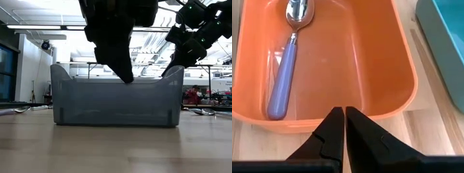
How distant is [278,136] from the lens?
8.04 inches

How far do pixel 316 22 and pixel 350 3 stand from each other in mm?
53

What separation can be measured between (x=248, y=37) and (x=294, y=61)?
0.06m

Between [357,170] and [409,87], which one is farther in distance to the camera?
[409,87]

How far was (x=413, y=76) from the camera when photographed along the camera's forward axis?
16.6 cm

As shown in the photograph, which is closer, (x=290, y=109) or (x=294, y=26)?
(x=290, y=109)

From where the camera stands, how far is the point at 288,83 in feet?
0.72

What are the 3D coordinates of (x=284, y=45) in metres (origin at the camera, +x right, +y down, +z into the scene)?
(-0.075, -0.049, 0.245)

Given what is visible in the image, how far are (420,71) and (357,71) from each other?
81 mm

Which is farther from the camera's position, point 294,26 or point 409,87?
point 294,26

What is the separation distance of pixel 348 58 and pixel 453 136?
0.465ft

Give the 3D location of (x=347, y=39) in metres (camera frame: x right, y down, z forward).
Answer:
(-0.001, -0.058, 0.266)

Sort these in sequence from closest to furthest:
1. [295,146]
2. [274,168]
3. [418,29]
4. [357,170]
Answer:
[274,168] → [357,170] → [295,146] → [418,29]

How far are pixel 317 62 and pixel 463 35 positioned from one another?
0.21 m

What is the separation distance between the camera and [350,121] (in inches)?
3.44

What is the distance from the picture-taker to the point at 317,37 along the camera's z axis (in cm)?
25.9

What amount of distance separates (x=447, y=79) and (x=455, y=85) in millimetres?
17

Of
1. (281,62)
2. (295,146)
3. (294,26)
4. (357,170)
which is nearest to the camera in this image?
(357,170)

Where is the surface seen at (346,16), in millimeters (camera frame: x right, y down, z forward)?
(-3, -93, 281)

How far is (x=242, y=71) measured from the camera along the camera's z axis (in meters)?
0.18

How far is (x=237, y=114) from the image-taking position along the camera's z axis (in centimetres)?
12.9

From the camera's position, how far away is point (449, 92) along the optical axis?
0.851 ft

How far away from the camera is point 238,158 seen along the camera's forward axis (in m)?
0.19
